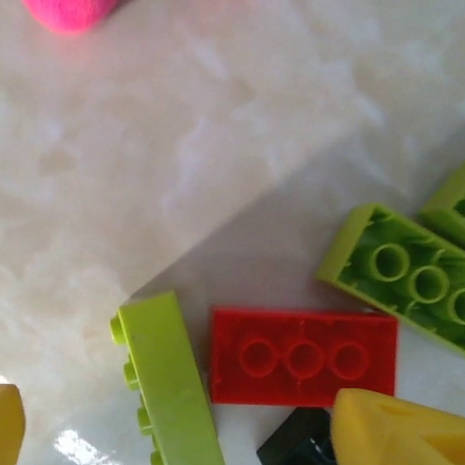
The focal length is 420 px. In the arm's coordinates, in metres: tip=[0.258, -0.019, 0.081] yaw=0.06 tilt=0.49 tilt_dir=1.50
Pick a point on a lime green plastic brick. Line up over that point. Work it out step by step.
Lime green plastic brick: at (168, 393)
Going straight down, the gripper lands at: (169, 368)
Error right in the image ≈ 0.000 m
Error up in the image ≈ -0.008 m
Image right, in the arm's axes = (cos(yaw), sin(yaw)) = (cos(0.06), sin(0.06)) = (0.998, 0.060)
Image up, in the arm's axes = (-sin(yaw), cos(yaw)) = (-0.060, 0.998)
Move = error right × image right + error up × image up = 0.000 × (0.998, 0.060) + (-0.008) × (-0.060, 0.998) = (0.000, -0.008) m
Goal = tip + move = (0.258, -0.019) + (0.000, -0.008) = (0.258, -0.027) m
Distance to move = √(0.000² + (-0.008)²) = 0.008 m
Lined up before moving (within 0.02 m)? 0.008 < 0.02, so yes
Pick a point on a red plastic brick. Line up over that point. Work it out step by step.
Red plastic brick: at (304, 356)
Going straight down, the gripper lands at: (169, 368)
Error right in the image ≈ 0.048 m
Error up in the image ≈ 0.000 m
Image right, in the arm's axes = (cos(yaw), sin(yaw)) = (cos(0.06), sin(0.06)) = (0.998, 0.060)
Image up, in the arm's axes = (-sin(yaw), cos(yaw)) = (-0.060, 0.998)
Move = error right × image right + error up × image up = 0.048 × (0.998, 0.060) + 0.000 × (-0.060, 0.998) = (0.048, 0.003) m
Goal = tip + move = (0.258, -0.019) + (0.048, 0.003) = (0.306, -0.016) m
Distance to move = √(0.048² + 0.003²) = 0.048 m
Lined up before moving (within 0.02 m)? 0.048 ≥ 0.02, so no
